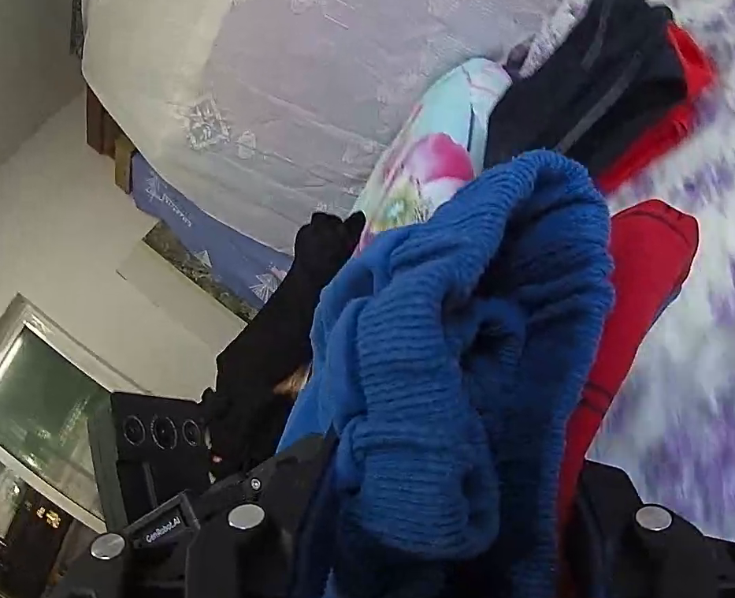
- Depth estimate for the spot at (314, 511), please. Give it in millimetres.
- 84 millimetres
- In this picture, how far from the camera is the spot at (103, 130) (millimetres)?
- 1823 millimetres
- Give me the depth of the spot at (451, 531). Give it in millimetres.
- 82 millimetres
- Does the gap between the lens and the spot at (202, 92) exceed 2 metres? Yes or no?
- no
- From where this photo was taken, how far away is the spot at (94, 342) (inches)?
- 71.0 inches
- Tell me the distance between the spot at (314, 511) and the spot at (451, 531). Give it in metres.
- 0.026 metres
